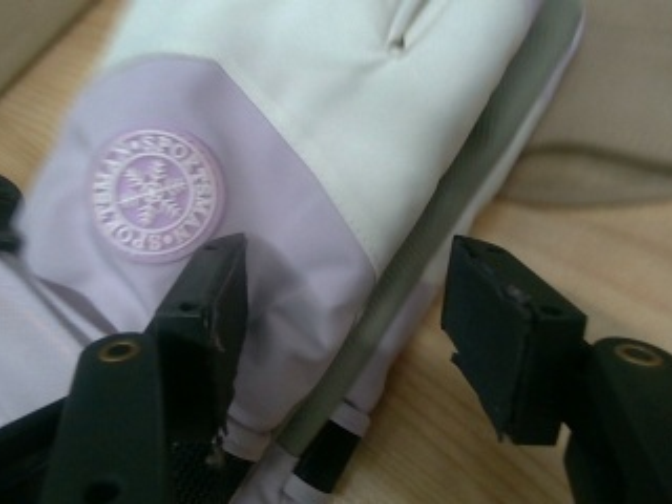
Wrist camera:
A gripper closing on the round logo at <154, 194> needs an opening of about 1.3 inches.
